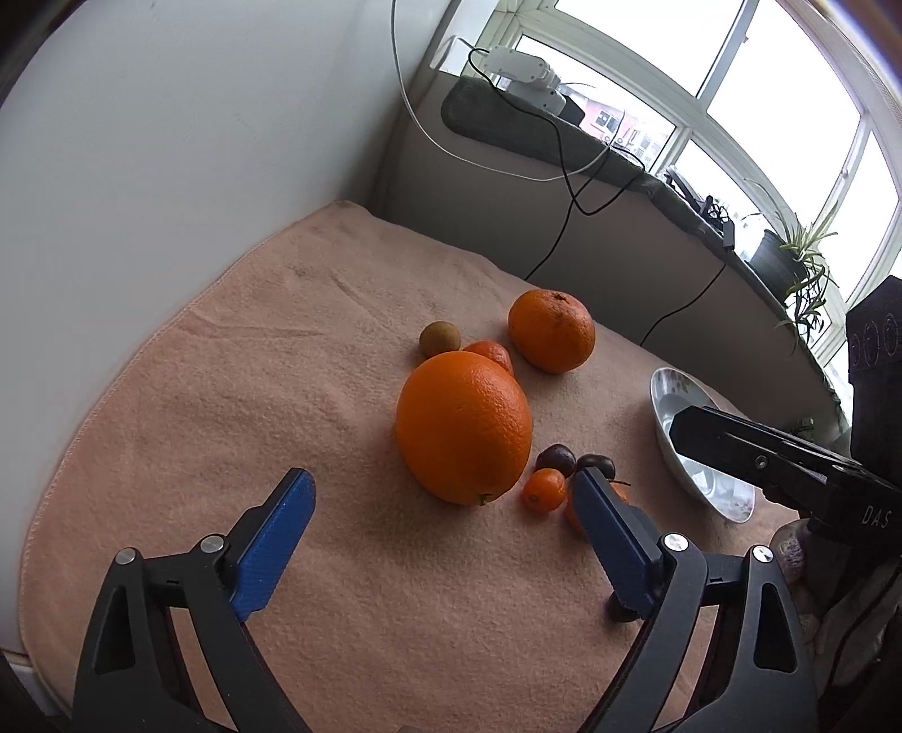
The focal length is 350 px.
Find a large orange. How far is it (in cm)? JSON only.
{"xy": [461, 418], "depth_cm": 13.9}
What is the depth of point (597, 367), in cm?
31.0
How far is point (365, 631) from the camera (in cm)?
10.7
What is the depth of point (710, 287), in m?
0.45
